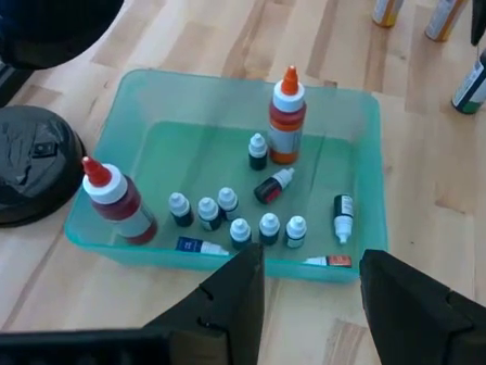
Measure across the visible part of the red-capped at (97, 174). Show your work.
Real size ≈ 2.4 cm
Edges: (82, 159), (107, 184)
Size in pixels = √((107 - 82)² + (184 - 159)²) = 35 px
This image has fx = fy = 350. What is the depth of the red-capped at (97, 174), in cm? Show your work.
Distance from the camera = focal length · real size / size in pixels = 350 · 2.4 / 35 = 24.0 cm
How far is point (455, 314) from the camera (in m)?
0.066
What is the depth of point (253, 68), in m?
0.448
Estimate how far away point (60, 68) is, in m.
0.425
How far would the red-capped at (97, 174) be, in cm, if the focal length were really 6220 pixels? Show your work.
Distance from the camera = focal length · real size / size in pixels = 6220 · 2.4 / 35 = 426.5 cm
